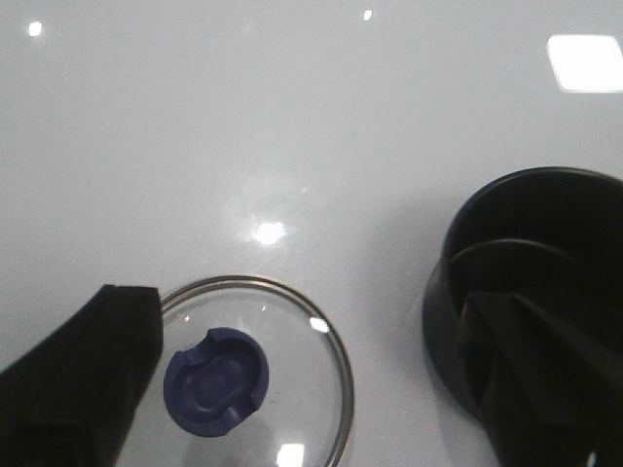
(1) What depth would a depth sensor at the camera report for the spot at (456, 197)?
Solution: 16.1 in
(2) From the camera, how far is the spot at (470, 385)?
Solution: 3.9 in
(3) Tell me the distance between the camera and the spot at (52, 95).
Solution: 18.1 in
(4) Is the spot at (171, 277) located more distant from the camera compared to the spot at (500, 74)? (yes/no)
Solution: No
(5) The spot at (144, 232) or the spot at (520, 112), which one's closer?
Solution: The spot at (144, 232)
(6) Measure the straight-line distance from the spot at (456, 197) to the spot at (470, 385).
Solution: 12.9 in
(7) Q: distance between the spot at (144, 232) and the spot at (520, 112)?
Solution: 14.2 in
